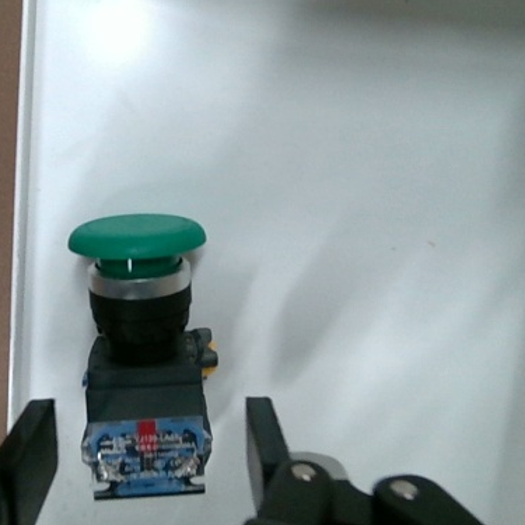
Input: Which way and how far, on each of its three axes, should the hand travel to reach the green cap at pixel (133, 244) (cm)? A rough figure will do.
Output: 0 cm left, 5 cm up, 0 cm forward
